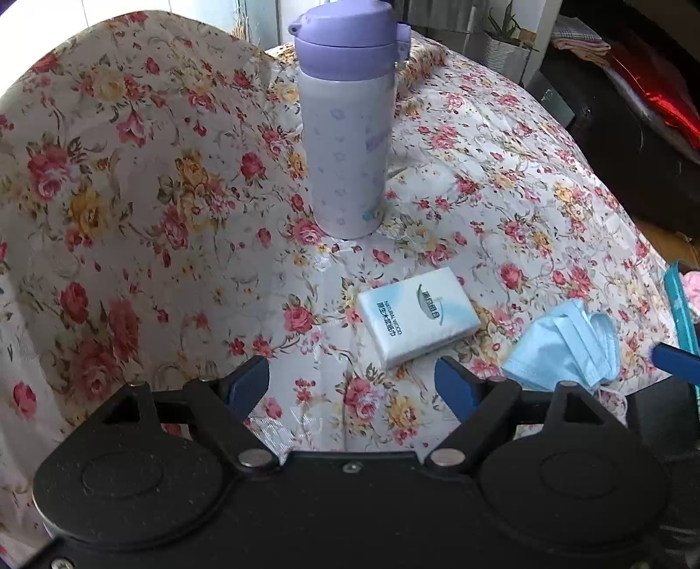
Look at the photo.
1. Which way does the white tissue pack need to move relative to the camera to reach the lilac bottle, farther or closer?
Closer.
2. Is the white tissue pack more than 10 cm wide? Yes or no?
No.
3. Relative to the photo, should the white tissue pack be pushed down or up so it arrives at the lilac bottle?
Up.
